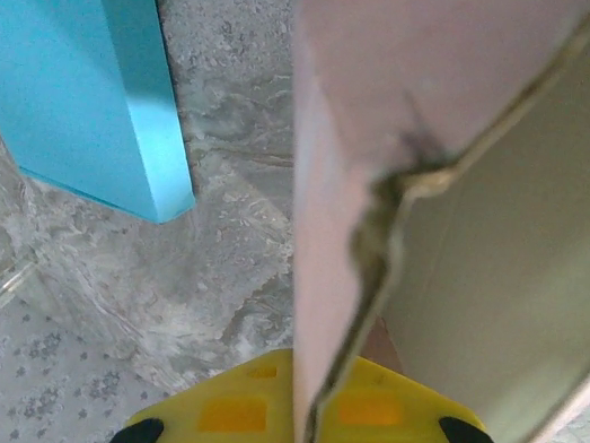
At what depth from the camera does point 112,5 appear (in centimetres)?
18.6

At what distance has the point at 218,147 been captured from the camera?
25.4 cm

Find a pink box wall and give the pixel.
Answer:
(385, 100)

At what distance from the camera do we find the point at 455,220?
7.71 inches

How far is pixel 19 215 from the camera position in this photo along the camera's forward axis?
1.510 ft

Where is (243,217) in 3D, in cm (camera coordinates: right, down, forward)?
(-3.4, -0.3, 28.9)

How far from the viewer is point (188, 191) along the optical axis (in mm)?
284

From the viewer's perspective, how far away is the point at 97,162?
262mm

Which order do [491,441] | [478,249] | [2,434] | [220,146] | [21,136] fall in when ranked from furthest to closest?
[2,434] > [21,136] > [220,146] > [478,249] > [491,441]

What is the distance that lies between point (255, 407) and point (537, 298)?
0.18 metres

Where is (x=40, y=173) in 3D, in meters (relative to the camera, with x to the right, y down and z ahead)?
(-0.179, -0.034, 0.306)

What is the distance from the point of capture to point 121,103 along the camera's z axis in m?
0.22

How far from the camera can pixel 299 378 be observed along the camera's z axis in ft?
0.25

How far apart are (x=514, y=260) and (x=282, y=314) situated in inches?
7.77

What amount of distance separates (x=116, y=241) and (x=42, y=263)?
200mm

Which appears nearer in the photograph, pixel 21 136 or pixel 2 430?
pixel 21 136

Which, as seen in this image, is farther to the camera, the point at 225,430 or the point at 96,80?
the point at 96,80

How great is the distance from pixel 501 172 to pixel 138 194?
19.9 cm
